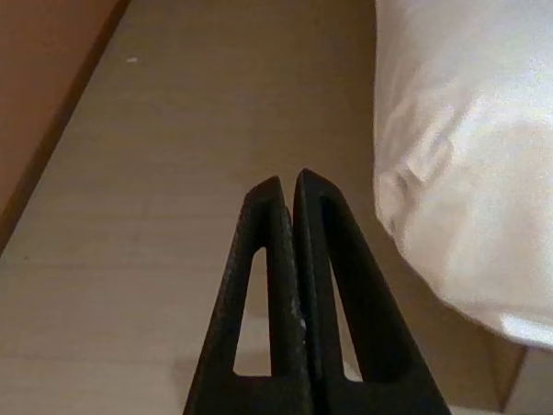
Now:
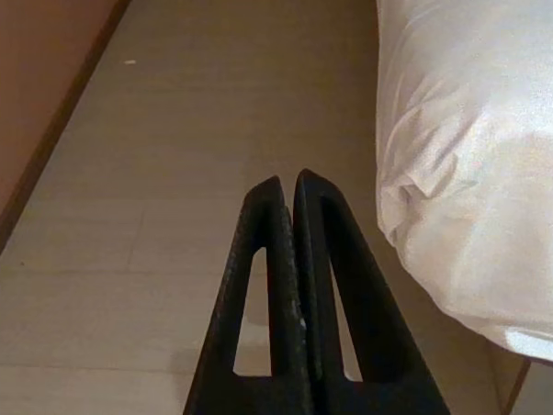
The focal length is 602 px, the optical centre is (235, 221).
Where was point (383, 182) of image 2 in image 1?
[380, 170]
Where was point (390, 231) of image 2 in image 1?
[388, 220]
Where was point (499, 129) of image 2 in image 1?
[492, 116]
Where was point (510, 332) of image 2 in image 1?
[505, 318]
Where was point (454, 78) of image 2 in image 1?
[449, 66]
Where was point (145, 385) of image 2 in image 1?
[148, 376]
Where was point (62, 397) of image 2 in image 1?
[66, 388]
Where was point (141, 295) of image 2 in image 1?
[144, 288]
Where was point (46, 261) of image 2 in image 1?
[49, 255]
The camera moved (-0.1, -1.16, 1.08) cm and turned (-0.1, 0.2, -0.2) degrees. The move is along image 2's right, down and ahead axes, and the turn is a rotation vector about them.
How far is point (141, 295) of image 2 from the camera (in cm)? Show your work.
In image 1: (144, 288)
Lens distortion: small
Corrected for the turn = (144, 288) rotated by (0.1, -0.2, 0.2) degrees = (142, 287)
Shift in y = 287 - 295 = -8 px, too small to triangulate
Depth by eye ≈ 101.0 cm
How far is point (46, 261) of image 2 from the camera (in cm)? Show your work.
In image 1: (49, 255)
Lens distortion: small
Corrected for the turn = (49, 255) rotated by (0.1, -0.2, 0.2) degrees = (47, 253)
Shift in y = 253 - 261 = -8 px, too small to triangulate
Depth by eye ≈ 109.1 cm
